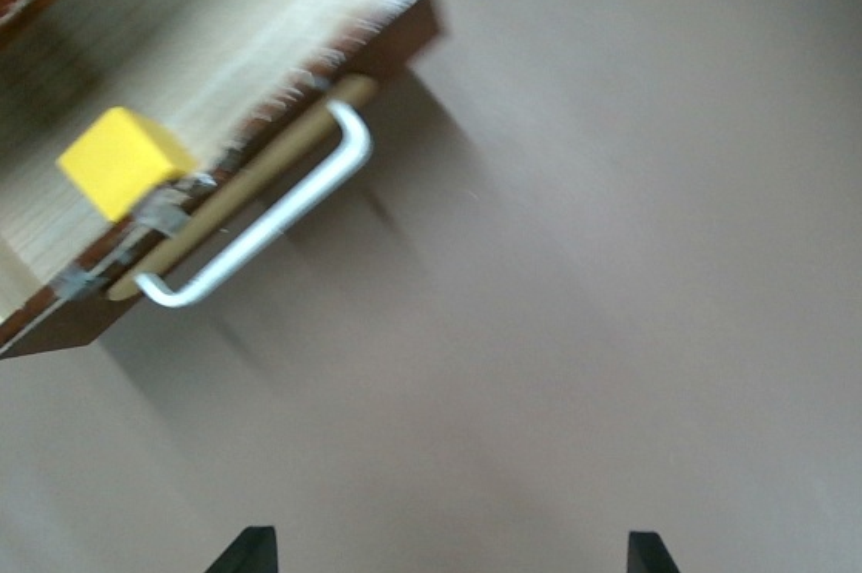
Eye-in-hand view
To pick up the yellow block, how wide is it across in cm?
About 6.0 centimetres.
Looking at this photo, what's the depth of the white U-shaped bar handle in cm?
About 34.7 centimetres.
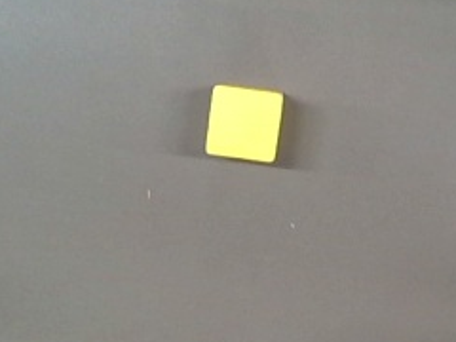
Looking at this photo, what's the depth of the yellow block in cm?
About 51.5 centimetres.
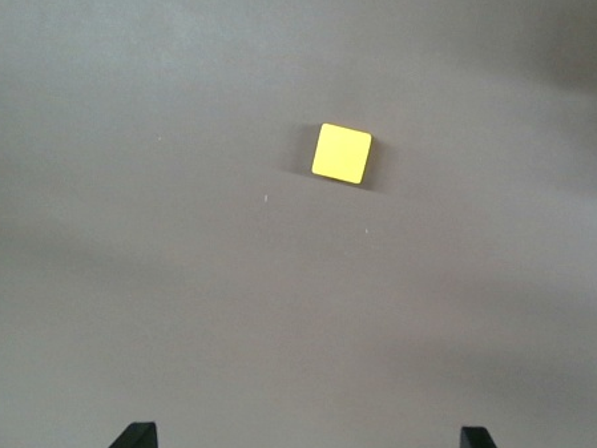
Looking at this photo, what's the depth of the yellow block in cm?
About 49.4 centimetres.
